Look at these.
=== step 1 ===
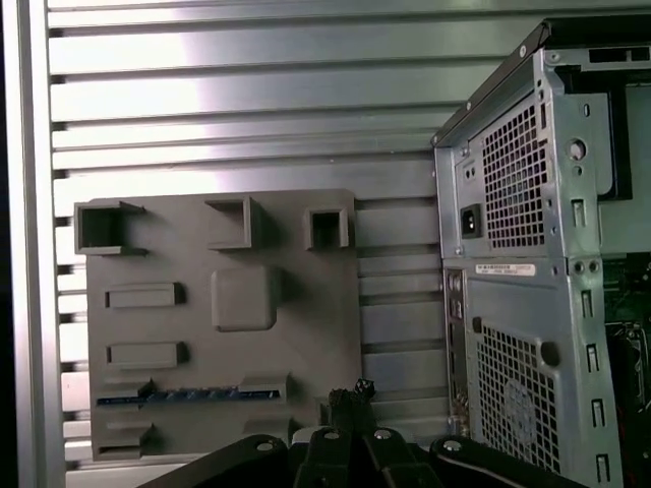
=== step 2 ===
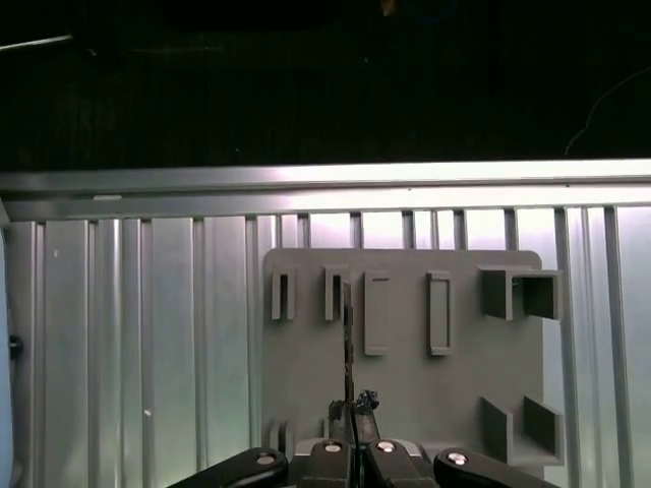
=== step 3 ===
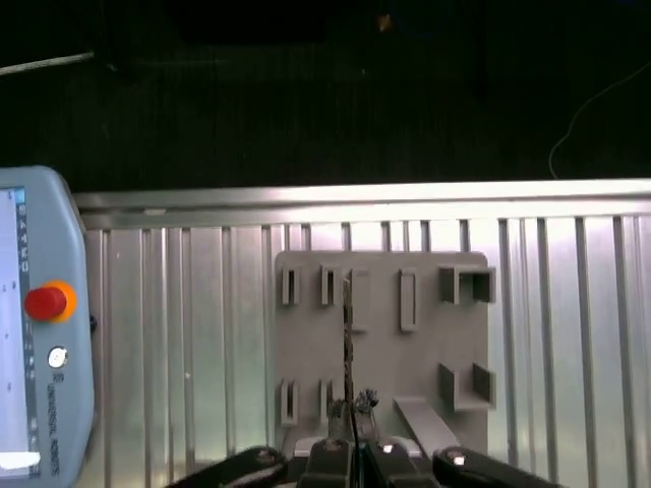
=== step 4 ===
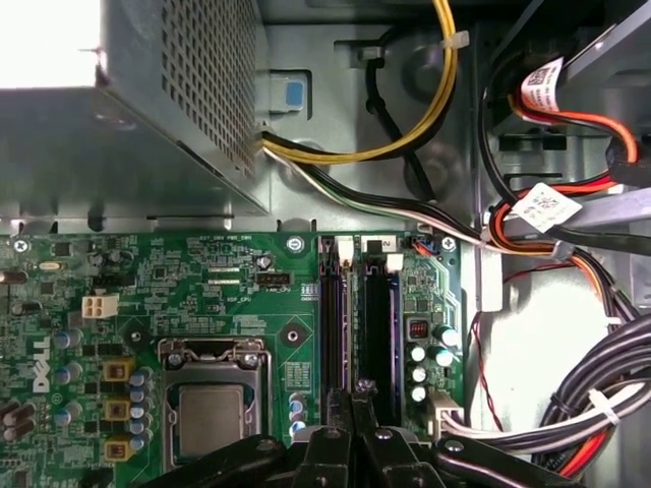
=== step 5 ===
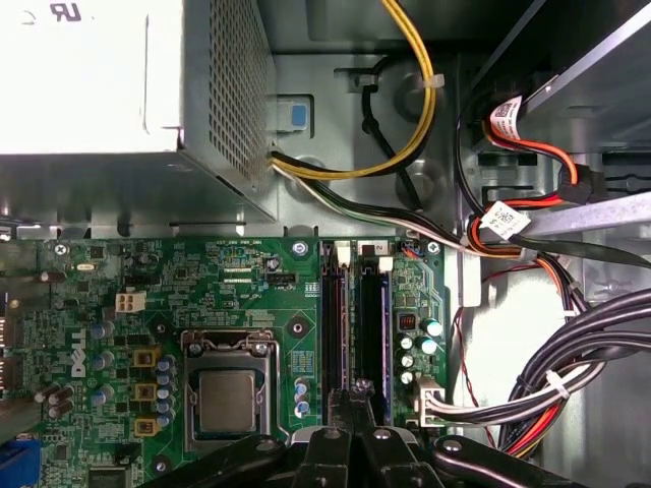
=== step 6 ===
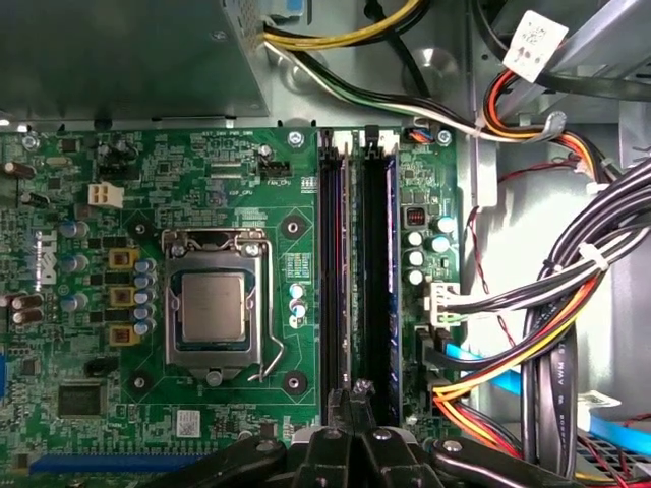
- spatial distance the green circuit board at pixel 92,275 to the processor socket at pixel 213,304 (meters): 0.063
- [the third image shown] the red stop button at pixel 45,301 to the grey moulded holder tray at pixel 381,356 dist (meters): 0.302
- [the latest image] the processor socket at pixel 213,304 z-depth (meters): 0.190
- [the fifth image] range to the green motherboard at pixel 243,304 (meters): 0.221
